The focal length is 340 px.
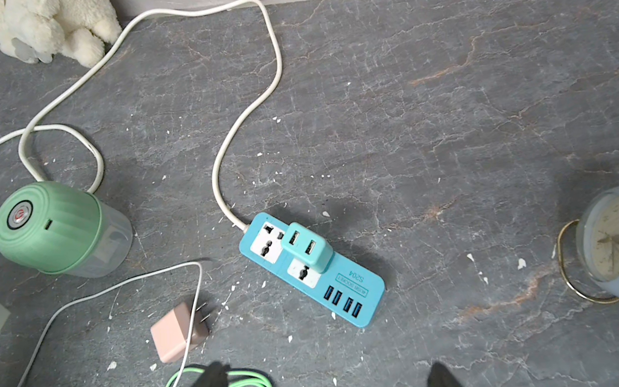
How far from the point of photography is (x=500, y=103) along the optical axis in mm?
388

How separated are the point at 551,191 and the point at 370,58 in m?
0.27

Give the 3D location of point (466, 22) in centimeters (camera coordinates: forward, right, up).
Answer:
(44.1, 21.6, 22.0)

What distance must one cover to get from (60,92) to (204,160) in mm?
326

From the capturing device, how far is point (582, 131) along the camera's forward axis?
35.3 cm

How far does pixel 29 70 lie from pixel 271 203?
0.55m

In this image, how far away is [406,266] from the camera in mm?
349

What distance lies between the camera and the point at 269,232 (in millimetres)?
369

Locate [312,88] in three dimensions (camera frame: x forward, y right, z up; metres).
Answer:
(0.463, 0.005, 0.137)

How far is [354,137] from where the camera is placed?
1.378ft

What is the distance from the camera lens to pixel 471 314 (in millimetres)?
318

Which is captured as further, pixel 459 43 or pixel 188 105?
pixel 188 105

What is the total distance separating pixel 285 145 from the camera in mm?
441

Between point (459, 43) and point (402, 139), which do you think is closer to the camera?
point (402, 139)

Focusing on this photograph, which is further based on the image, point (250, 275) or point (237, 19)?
point (237, 19)

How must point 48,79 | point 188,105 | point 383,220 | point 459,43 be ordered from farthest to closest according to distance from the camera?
point 48,79 → point 188,105 → point 459,43 → point 383,220

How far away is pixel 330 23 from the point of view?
500 millimetres

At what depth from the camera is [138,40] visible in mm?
588

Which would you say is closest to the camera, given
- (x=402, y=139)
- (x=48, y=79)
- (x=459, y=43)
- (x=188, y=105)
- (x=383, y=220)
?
(x=383, y=220)

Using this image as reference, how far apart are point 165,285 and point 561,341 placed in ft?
1.37

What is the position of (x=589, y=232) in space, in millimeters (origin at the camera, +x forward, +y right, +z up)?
(276, 245, -31)

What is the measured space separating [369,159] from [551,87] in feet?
0.76

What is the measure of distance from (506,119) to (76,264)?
0.51m
